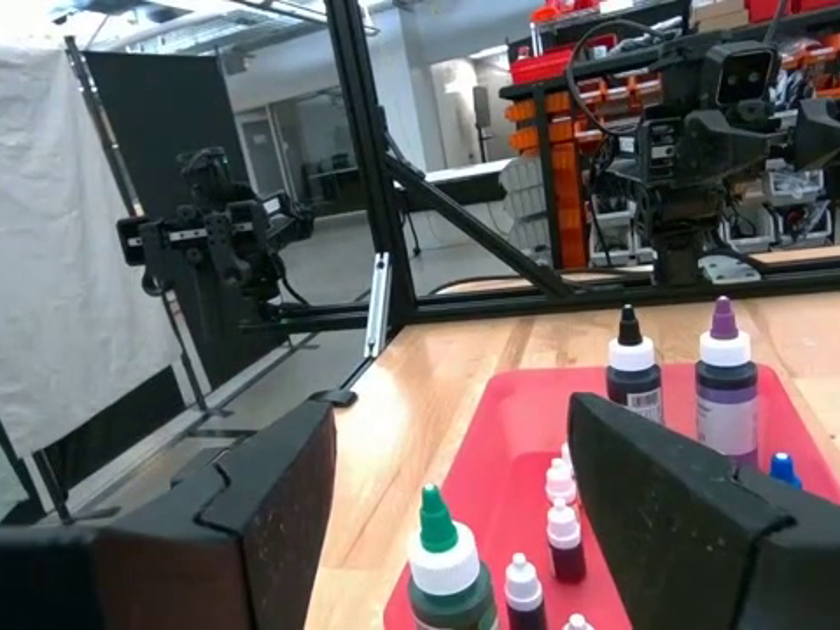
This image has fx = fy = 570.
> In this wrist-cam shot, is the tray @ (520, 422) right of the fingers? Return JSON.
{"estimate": true}
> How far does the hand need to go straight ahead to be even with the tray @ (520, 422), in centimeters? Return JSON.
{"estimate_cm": 28.4}
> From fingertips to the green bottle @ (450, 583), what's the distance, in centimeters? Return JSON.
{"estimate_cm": 14.9}
